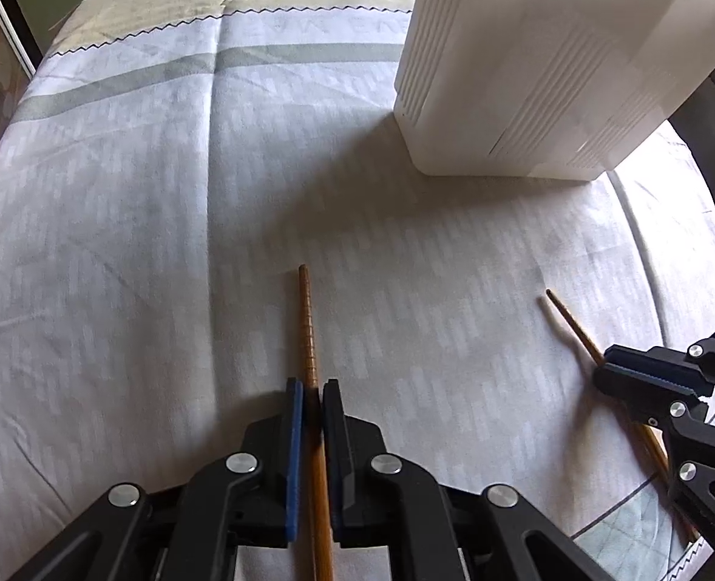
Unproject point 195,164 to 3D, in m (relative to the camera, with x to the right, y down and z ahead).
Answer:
(-0.072, -0.058, 0.151)

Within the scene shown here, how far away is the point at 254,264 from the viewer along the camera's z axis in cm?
14.0

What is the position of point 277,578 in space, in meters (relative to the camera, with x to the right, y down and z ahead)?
(-0.025, 0.103, 0.102)

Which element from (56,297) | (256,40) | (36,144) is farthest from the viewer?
(256,40)

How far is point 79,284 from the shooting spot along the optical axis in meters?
0.124

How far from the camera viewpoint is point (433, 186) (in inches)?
6.59

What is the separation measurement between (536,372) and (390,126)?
13.5 cm

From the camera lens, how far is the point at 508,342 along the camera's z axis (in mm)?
148

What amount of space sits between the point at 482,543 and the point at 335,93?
200 millimetres

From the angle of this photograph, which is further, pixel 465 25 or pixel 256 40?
pixel 256 40

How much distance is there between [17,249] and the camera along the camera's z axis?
12.2 cm

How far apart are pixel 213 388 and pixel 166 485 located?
0.042 metres

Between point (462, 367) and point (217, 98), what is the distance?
174 mm

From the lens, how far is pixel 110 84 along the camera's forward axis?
6.40 inches

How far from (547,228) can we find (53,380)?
23.7cm

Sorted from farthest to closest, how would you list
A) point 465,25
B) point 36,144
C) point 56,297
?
point 36,144 > point 56,297 > point 465,25

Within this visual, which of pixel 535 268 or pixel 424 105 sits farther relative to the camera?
pixel 535 268

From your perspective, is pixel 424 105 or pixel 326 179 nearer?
pixel 424 105

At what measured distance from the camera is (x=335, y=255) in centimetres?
14.7

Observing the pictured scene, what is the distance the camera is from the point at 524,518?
6.1 cm

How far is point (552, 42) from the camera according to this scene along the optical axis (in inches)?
3.80

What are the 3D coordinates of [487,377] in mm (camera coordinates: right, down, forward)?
(53, 34, 142)

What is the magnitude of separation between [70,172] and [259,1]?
0.612 feet
